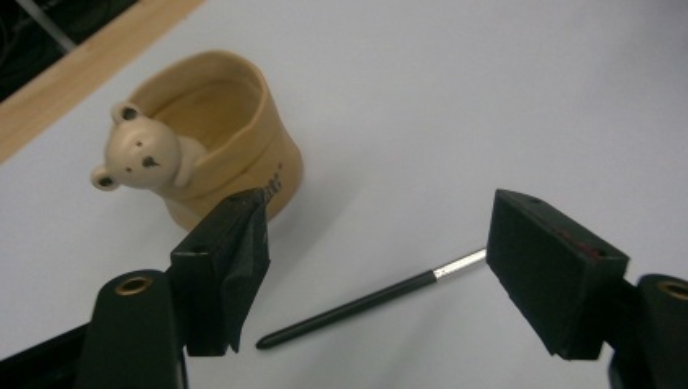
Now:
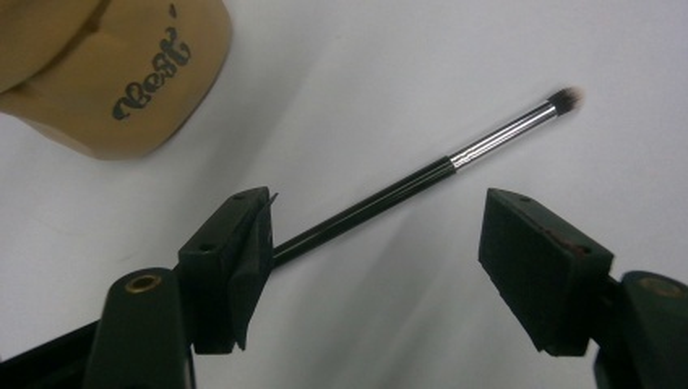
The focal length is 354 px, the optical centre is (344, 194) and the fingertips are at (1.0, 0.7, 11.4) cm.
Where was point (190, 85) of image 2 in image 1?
[274, 205]
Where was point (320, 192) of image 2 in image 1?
[343, 282]
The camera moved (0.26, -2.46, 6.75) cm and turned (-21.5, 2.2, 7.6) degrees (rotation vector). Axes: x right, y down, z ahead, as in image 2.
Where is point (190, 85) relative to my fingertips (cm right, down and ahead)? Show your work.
Same point in image 1: (274, 205)
Lens distortion: small
Without the rotation = (274, 205) rotated by (21.5, -2.2, -7.6) degrees = (248, 78)
Shift in x = 248 - 190 = 58 px
Pixels from centre = 248 - 344 = -96 px
Depth = (focal length · move right - pixels from centre · move ahead) / shift = (354 · 0.26 - (-96) · 6.75) / 58 = (92.04 - (-648)) / 58 = 740.04 / 58 = 12.8 cm
Right of the camera = (x - centre x) · depth / focal length = (190 - 344) · 12.8 / 354 = -5.6 cm
Down from the camera = (y - centre y) · depth / focal length = (85 - 194) · 12.8 / 354 = -3.9 cm
Offset = (right, down, depth) - fingertips = (-5.6, -3.9, 12.8) - (1.0, 0.7, 11.4) = (-6.6, -4.6, 1.4) cm
Between the fingers? no
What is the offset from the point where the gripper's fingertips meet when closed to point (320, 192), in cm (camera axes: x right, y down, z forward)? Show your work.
Same point in image 1: (343, 282)
Lens distortion: small
Without the rotation = (343, 282) rotated by (21.5, -2.2, -7.6) degrees = (332, 148)
Shift in y = 148 - 192 = -44 px
Pixels from centre = 148 - 194 = -46 px
Depth = (focal length · move down - pixels from centre · move ahead) / shift = (354 · (-2.46) - (-46) · 6.75) / (-44) = (-870.84 - (-310.5)) / (-44) = -560.34 / (-44) = 12.7 cm
Right of the camera = (x - centre x) · depth / focal length = (320 - 344) · 12.7 / 354 = -0.9 cm
Down from the camera = (y - centre y) · depth / focal length = (192 - 194) · 12.7 / 354 = -0.1 cm
Offset = (right, down, depth) - fingertips = (-0.9, -0.1, 12.7) - (1.0, 0.7, 11.4) = (-1.9, -0.8, 1.3) cm
Between the fingers? no
